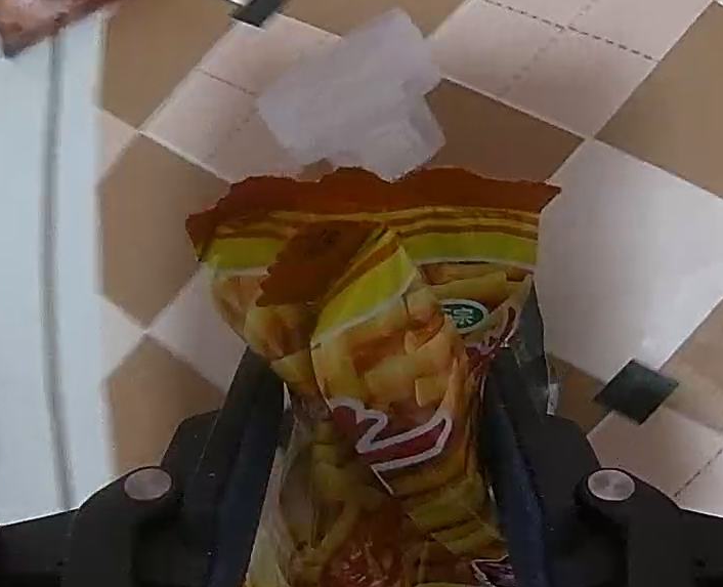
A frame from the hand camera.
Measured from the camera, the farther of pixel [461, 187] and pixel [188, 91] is pixel [188, 91].
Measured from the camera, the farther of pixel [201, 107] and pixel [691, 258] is pixel [201, 107].
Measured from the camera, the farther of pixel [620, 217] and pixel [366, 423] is pixel [620, 217].
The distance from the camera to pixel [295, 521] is 10.8 cm.
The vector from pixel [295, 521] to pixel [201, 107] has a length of 11.9 cm.
